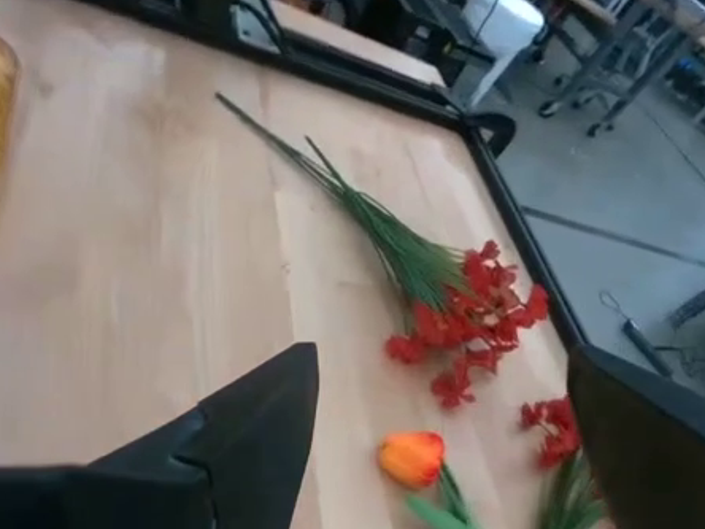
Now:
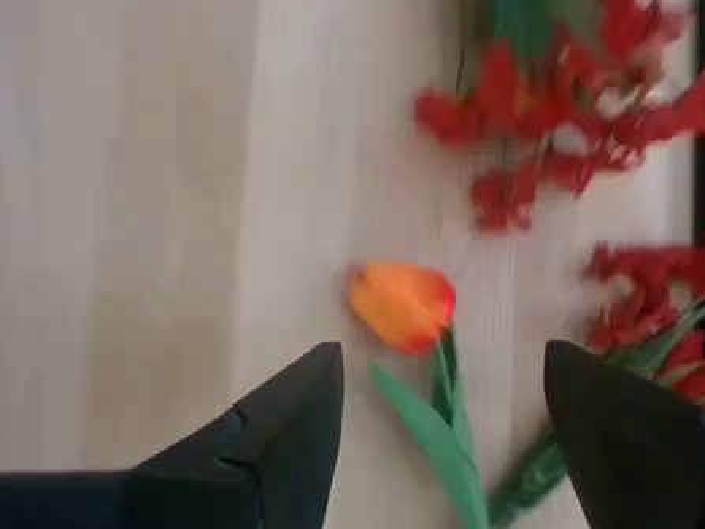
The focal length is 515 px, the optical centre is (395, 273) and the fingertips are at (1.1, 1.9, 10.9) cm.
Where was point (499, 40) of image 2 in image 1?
[420, 302]
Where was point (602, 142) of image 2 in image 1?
[494, 339]
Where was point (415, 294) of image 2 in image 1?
[421, 443]
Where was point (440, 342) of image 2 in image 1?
[443, 472]
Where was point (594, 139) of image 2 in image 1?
[488, 338]
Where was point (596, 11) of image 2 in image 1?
[464, 278]
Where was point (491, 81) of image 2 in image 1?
[422, 324]
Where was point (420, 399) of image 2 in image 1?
[442, 511]
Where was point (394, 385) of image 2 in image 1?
[424, 508]
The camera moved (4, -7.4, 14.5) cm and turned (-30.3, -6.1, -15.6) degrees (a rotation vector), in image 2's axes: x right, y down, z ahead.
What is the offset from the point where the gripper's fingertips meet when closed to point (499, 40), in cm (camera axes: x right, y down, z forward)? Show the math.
Match in image 1: (420, 302)
Lens distortion: small, but there's too little parallax to triangulate reliably
Depth ≈ 22.1 cm
Right of the camera = (x - centre x) · depth / focal length = (499 - 395) · 22.1 / 515 = 4.5 cm
Down from the camera = (y - centre y) · depth / focal length = (40 - 273) · 22.1 / 515 = -10.0 cm
From the fingertips = (right, down, depth) - fingertips = (4.5, -10.0, 22.1) - (1.1, 1.9, 10.9) = (3.4, -11.9, 11.2) cm
If I closed now, would that point be between the fingertips? no
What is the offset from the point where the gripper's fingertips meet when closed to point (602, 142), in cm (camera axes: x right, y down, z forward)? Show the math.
Match in image 1: (494, 339)
Lens distortion: small
With the camera's turn undone = (494, 339) rotated by (30.3, 6.1, 15.6) degrees = (577, 92)
Shift in y = 92 - 142 = -50 px
Pixels from centre = 92 - 273 = -181 px
Depth = (focal length · move down - pixels from centre · move ahead) / shift = (515 · (-7.4) - (-181) · 14.5) / (-50) = (-3811 - (-2624.5)) / (-50) = -1186.5 / (-50) = 23.7 cm
Right of the camera = (x - centre x) · depth / focal length = (602 - 395) · 23.7 / 515 = 9.5 cm
Down from the camera = (y - centre y) · depth / focal length = (142 - 273) · 23.7 / 515 = -6.0 cm
From the fingertips = (right, down, depth) - fingertips = (9.5, -6.0, 23.7) - (1.1, 1.9, 10.9) = (8.4, -7.9, 12.8) cm
If I closed now, would that point be between the fingertips? no
